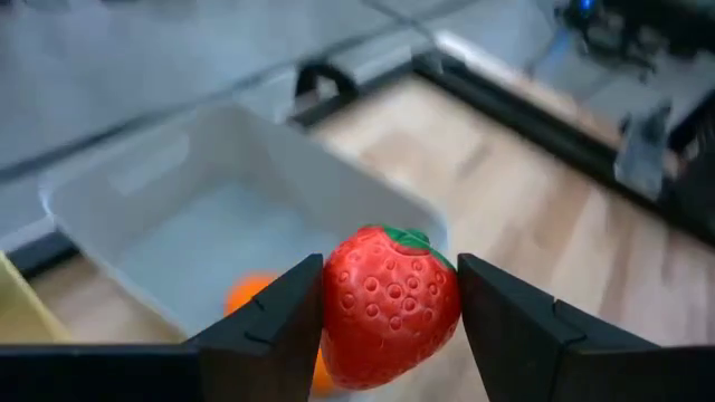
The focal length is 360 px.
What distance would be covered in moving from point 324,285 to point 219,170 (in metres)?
0.233

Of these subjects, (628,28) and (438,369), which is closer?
(438,369)

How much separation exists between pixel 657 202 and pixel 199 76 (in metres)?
2.011

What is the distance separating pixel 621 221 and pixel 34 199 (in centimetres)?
163.7

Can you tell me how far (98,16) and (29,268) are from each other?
2505 mm

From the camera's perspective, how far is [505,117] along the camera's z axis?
1.511 feet

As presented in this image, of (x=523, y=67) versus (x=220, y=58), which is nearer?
(x=220, y=58)

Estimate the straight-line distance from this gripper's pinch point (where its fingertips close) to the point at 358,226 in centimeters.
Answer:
16.0

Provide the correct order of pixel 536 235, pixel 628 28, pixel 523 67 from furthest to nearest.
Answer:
pixel 628 28, pixel 523 67, pixel 536 235

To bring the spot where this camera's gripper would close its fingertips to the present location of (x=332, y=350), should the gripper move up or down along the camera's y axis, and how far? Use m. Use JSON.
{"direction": "down", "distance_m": 0.020}

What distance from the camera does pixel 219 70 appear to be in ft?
6.401

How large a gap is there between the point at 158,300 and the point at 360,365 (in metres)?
0.195

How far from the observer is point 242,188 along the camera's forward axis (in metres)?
0.309

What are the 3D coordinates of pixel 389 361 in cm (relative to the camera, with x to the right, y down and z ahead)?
(0.7, 4.0, 9.1)

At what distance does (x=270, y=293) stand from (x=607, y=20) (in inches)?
172.91

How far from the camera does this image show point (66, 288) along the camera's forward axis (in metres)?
0.232

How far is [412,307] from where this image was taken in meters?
0.091

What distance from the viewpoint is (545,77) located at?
2.712 meters

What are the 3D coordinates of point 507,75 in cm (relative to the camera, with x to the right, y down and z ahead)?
(23.4, -20.5, 57.2)

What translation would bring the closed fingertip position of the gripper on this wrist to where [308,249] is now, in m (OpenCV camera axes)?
(-0.051, 0.016, 0.174)

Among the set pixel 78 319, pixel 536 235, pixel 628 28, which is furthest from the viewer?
pixel 628 28

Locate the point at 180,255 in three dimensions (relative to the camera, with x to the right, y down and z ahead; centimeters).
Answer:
(-12.9, 3.6, 25.8)

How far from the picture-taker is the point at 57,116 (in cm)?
151.1

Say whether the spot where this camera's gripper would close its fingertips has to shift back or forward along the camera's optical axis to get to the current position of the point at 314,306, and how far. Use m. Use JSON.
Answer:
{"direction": "back", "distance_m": 0.025}

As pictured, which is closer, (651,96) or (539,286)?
(539,286)

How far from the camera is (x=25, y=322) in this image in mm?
213

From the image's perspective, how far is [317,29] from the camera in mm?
2488
